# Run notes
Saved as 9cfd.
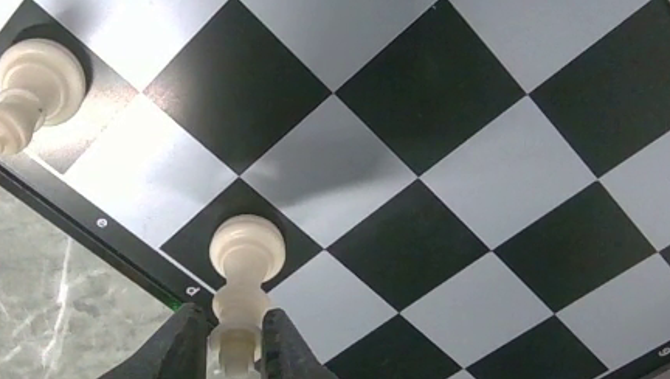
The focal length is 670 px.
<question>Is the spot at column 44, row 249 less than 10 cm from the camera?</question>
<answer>nope</answer>
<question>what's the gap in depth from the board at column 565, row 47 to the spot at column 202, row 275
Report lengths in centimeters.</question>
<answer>Something like 2.6 cm.</answer>
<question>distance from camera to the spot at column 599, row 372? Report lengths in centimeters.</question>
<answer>It's 21.1 cm away.</answer>
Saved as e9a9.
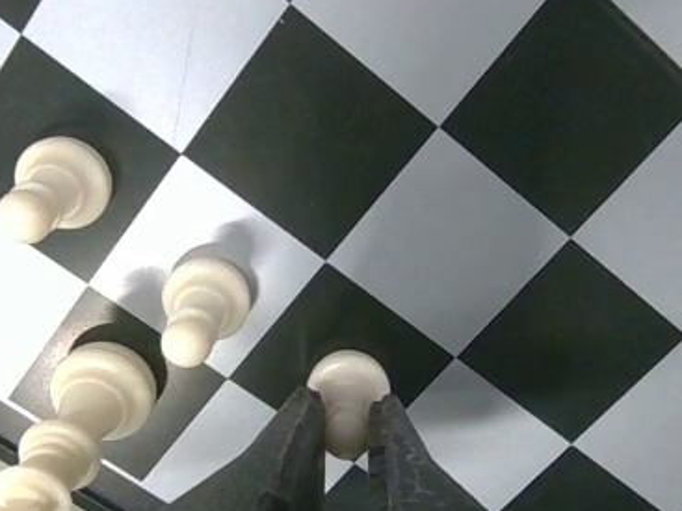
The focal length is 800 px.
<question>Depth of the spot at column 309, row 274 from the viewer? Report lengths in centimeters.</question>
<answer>Somewhere near 14.9 cm.</answer>
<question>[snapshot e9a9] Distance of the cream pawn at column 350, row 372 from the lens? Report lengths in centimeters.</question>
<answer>Close to 14.7 cm.</answer>
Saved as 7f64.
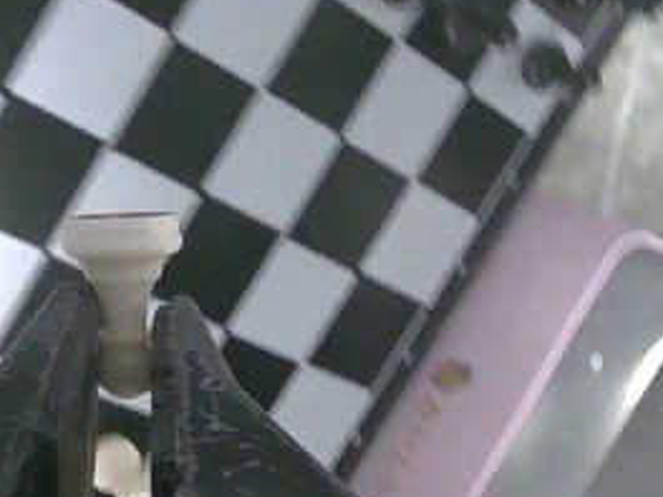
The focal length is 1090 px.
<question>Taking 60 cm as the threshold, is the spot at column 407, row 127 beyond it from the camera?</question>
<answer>nope</answer>
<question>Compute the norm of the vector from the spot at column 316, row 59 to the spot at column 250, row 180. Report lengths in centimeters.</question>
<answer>About 3.8 cm apart.</answer>
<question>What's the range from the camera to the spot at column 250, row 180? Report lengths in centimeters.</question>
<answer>The camera is 30.2 cm from the spot at column 250, row 180.</answer>
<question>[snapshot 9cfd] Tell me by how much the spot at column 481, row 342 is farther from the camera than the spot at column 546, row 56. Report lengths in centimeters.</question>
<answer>Depth difference is 4.5 cm.</answer>
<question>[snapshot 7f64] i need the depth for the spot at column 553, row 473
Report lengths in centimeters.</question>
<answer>The depth is 44.3 cm.</answer>
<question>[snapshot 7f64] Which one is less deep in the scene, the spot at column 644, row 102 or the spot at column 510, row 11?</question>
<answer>The spot at column 510, row 11 sits closer.</answer>
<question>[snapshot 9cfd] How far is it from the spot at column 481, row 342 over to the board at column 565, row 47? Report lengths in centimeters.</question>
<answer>Roughly 8.9 cm in a straight line.</answer>
